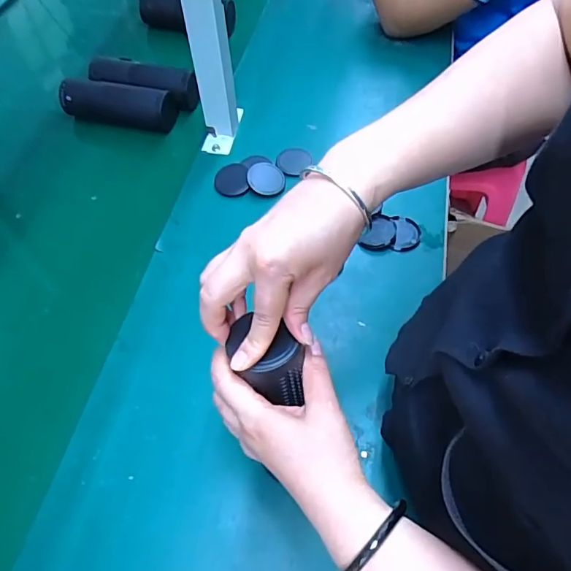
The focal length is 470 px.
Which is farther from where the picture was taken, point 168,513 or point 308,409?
point 168,513

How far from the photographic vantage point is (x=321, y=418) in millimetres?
302

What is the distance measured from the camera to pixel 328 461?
0.288m

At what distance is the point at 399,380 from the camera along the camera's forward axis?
1.189 feet

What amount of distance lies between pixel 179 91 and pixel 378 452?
56.6 centimetres

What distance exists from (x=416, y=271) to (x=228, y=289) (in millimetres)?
318

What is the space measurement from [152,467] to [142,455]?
0.053 feet

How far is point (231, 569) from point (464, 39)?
2.898 feet

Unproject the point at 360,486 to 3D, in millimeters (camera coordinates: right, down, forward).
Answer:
(45, 121, 282)

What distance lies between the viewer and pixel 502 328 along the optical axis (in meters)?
0.242

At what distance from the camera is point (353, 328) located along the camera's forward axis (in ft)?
1.691

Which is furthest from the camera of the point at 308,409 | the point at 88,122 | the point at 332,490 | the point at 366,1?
the point at 366,1

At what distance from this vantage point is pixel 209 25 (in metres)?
0.558

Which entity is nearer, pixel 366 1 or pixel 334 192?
pixel 334 192

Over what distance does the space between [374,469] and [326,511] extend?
17.0cm

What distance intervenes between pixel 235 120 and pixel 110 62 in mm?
222

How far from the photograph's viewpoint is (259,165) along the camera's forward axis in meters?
0.628

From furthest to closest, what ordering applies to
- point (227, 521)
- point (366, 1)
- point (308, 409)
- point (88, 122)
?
1. point (366, 1)
2. point (88, 122)
3. point (227, 521)
4. point (308, 409)

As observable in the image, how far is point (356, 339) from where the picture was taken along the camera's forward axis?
510 mm

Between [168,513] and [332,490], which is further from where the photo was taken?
[168,513]

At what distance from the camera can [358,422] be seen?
461 mm

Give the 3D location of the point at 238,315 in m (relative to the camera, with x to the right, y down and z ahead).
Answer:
(-0.035, 0.022, 0.344)

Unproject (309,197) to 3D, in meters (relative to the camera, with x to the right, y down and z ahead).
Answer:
(0.015, -0.056, 0.296)
